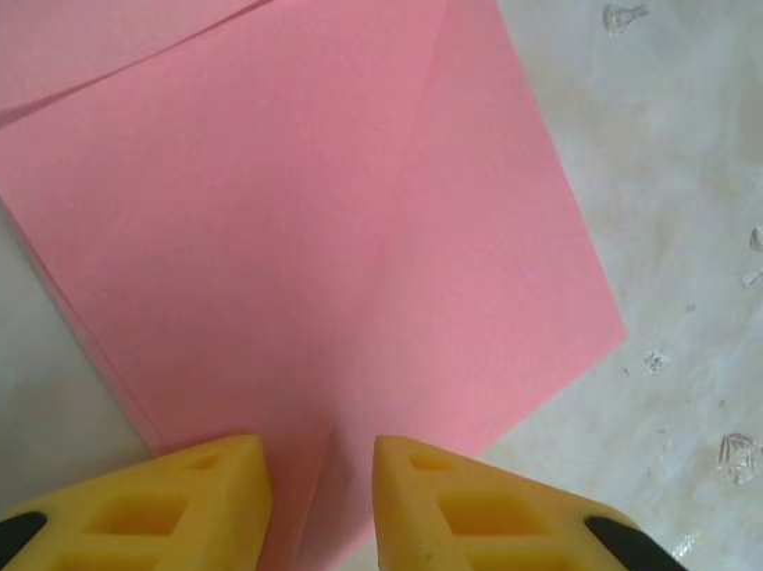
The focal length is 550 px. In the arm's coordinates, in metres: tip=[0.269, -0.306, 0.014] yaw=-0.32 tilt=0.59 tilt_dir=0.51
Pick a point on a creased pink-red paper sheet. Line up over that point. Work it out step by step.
Creased pink-red paper sheet: at (260, 145)
Going straight down, the gripper lands at: (306, 453)
Error right in the picture ≈ -0.009 m
Error up in the picture ≈ 0.054 m
Picture right, in the arm's axes = (cos(yaw), sin(yaw)) = (cos(-0.32), sin(-0.32)) = (0.949, -0.315)
Picture up, in the arm's axes = (-sin(yaw), cos(yaw)) = (0.315, 0.949)
Move = error right × picture right + error up × picture up = -0.009 × (0.949, -0.315) + 0.054 × (0.315, 0.949) = (0.008, 0.054) m
Goal = tip + move = (0.269, -0.306) + (0.008, 0.054) = (0.277, -0.252) m
Distance to move = √(0.008² + 0.054²) = 0.055 m
Lined up already (within 0.02 m)? 0.055 ≥ 0.02, so no
